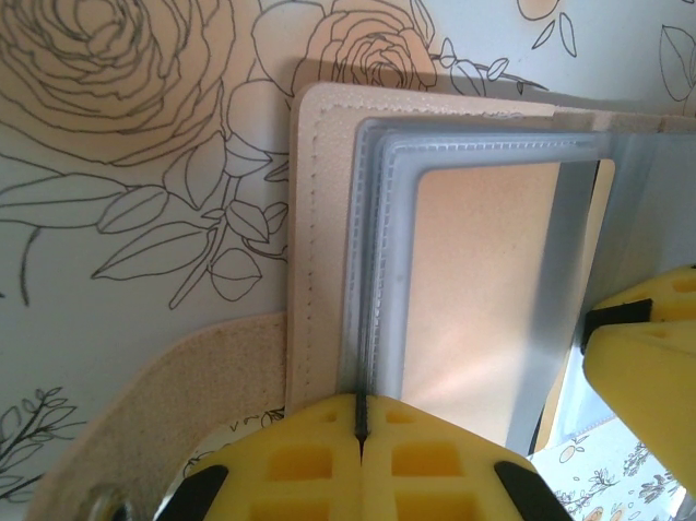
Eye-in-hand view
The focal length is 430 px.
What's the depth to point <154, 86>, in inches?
2.4in from the camera.

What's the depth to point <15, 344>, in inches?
2.5in from the camera.

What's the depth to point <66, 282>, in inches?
2.5in from the camera.

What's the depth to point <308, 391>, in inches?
3.4in from the camera.

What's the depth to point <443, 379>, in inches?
4.0in from the camera.

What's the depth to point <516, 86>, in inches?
3.6in from the camera.

